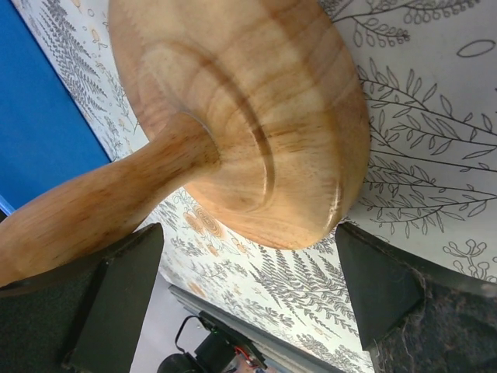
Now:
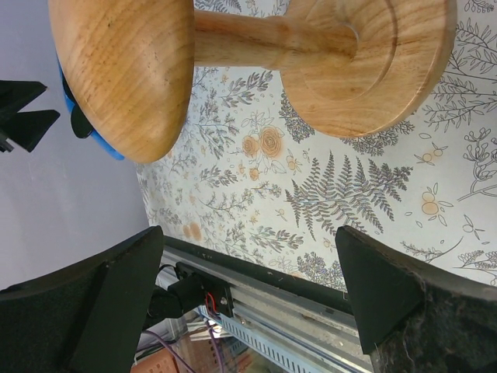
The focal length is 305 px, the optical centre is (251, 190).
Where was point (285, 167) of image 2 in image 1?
[236, 249]
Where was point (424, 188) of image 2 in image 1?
hidden
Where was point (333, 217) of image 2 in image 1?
[312, 308]
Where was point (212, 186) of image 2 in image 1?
[186, 254]
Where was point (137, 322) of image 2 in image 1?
on the gripper
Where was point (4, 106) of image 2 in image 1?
out of view
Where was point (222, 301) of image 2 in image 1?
[250, 357]
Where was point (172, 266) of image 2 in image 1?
[197, 317]
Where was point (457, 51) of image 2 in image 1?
[375, 117]
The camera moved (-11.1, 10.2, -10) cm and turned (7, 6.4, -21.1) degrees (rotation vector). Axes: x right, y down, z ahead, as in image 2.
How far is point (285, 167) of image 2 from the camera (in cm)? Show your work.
Same point in image 1: (236, 249)
Lens distortion: small
With the camera's turn undone = (236, 249) rotated by (-7, -6.4, 21.1) degrees = (173, 273)
Shift in x = 173 - 285 = -112 px
Pixels from centre = 173 - 251 = -78 px
Depth = (focal length * move right - pixels from centre * move ahead) / shift = (305 * (-11.1) - (-78) * (-10)) / (-112) = (-3385.5 - 780) / (-112) = -4165.5 / (-112) = 37.2 cm
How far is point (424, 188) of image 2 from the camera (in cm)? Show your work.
Same point in image 1: hidden, so can't triangulate
Depth by eye ~ 25.5 cm
